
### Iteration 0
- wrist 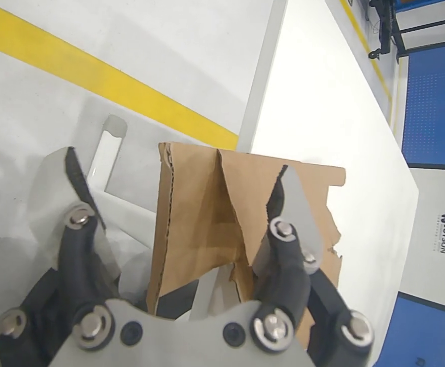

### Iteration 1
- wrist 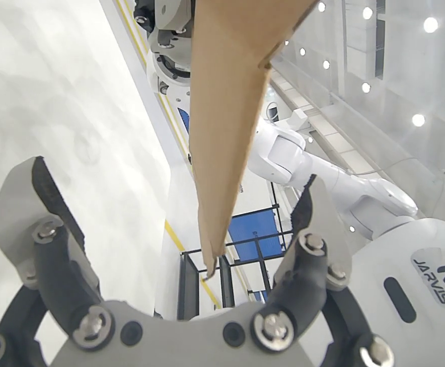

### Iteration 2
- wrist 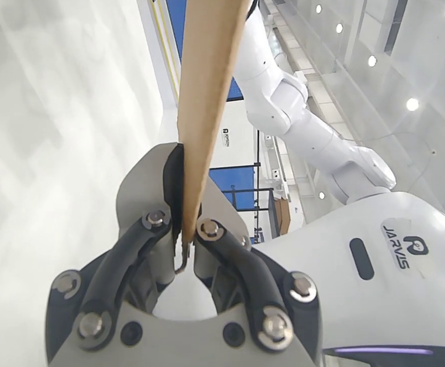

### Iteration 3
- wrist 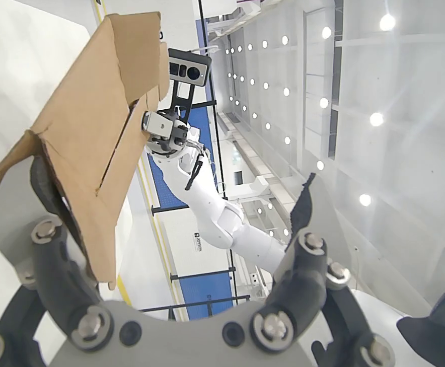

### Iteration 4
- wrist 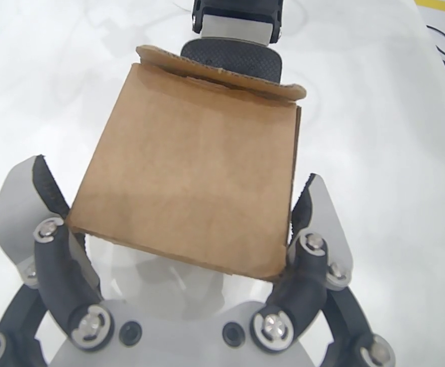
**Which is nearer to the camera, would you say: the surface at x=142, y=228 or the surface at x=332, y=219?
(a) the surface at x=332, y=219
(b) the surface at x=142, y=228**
(b) the surface at x=142, y=228

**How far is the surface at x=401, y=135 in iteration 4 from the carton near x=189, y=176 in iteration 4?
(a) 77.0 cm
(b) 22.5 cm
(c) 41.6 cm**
(b) 22.5 cm

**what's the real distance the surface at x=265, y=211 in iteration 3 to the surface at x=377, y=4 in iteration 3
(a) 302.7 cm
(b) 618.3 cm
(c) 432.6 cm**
(c) 432.6 cm

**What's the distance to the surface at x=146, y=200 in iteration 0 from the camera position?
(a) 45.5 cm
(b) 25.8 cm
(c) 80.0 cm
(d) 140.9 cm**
(c) 80.0 cm

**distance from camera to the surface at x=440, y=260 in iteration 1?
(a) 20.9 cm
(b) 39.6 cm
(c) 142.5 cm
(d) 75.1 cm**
(b) 39.6 cm

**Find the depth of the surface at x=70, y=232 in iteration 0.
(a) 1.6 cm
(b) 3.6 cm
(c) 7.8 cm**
(c) 7.8 cm

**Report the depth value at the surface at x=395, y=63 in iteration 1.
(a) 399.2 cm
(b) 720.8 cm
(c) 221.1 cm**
(a) 399.2 cm

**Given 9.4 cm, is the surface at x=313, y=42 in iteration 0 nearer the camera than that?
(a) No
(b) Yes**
(a) No

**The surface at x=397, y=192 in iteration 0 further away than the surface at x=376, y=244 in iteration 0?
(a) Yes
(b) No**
(a) Yes

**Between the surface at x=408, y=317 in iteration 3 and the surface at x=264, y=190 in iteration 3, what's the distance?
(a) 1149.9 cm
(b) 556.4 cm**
(b) 556.4 cm

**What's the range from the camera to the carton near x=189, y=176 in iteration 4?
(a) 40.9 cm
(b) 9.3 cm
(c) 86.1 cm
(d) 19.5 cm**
(b) 9.3 cm

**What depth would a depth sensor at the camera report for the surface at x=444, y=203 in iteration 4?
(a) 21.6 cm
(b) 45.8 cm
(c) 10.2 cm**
(a) 21.6 cm

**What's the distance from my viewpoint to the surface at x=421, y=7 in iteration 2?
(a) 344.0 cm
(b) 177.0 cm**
(a) 344.0 cm

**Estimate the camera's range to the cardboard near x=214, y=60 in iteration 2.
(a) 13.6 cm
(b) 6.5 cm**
(b) 6.5 cm

